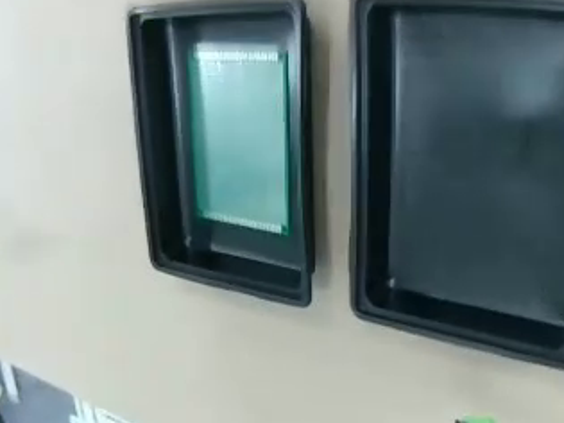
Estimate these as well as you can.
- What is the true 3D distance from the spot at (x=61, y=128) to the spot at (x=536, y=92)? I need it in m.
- 0.390 m.
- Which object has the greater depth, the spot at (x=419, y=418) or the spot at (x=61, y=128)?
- The spot at (x=61, y=128).
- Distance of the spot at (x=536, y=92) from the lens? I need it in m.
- 0.313 m.
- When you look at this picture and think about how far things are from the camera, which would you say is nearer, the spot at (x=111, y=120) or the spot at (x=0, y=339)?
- The spot at (x=111, y=120).
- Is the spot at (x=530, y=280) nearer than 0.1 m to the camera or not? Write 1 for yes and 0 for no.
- 0
